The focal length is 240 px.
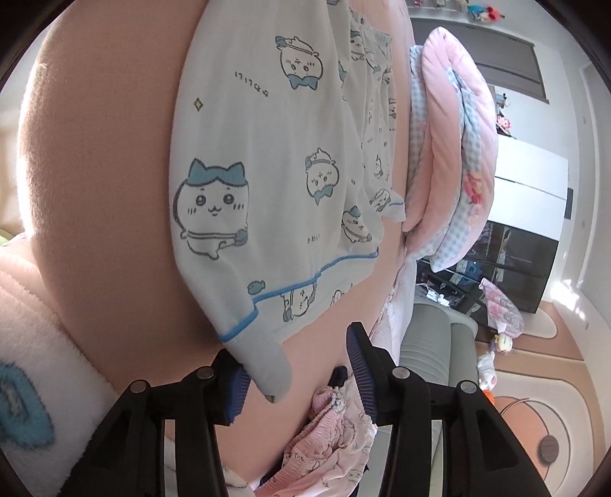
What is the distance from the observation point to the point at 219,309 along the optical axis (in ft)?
0.255

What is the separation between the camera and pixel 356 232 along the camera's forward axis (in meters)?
0.203

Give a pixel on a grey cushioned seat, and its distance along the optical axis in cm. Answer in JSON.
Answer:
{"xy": [431, 343], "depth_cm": 111.3}

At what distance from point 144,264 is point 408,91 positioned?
0.880 m

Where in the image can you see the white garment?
(282, 183)

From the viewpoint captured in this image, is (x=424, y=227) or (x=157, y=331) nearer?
(x=157, y=331)

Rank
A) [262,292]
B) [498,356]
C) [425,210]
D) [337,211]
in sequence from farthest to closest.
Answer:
[498,356]
[425,210]
[337,211]
[262,292]

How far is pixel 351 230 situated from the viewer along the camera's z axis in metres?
0.199

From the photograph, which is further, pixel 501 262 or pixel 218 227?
pixel 501 262

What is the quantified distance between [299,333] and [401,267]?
920 mm

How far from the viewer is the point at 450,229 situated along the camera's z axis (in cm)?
71.1

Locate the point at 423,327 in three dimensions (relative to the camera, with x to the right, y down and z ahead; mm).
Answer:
(696, 367, 1234)

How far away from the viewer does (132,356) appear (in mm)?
64

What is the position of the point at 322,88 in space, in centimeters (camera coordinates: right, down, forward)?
(1.1, -11.0, 11.6)

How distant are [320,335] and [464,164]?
801 mm

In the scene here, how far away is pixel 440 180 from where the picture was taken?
0.622 m

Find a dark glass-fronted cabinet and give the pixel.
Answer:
(512,263)

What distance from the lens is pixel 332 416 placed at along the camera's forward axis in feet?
0.776

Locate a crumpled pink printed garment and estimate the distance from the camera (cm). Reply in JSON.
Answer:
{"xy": [335, 432], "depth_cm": 24.6}

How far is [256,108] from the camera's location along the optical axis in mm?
81

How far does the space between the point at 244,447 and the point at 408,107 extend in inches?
35.95
